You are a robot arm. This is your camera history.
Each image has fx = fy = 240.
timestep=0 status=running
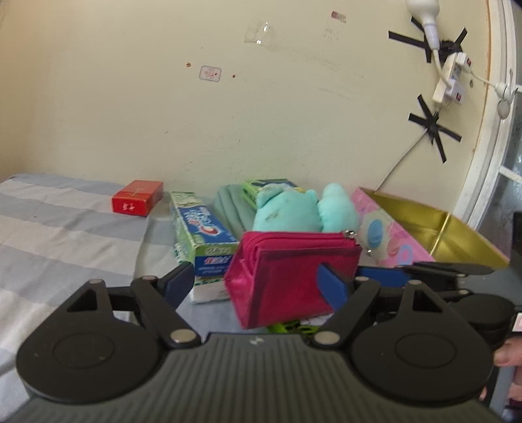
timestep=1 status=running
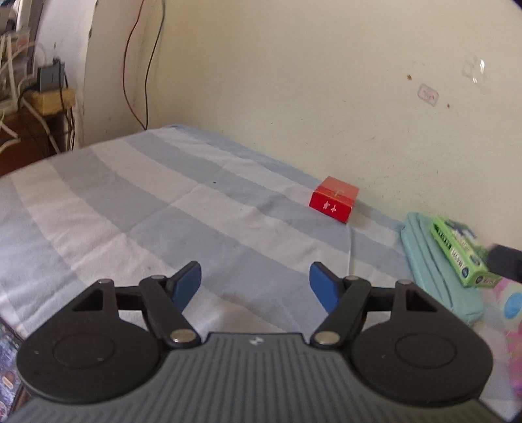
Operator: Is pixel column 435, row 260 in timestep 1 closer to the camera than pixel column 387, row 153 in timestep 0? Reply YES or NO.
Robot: YES
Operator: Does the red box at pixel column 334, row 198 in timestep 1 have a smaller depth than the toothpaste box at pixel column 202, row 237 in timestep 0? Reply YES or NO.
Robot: NO
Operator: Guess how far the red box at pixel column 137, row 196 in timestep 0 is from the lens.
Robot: Roughly 31.3 cm
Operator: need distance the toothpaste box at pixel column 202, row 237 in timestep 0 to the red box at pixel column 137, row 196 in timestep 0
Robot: Roughly 17.0 cm
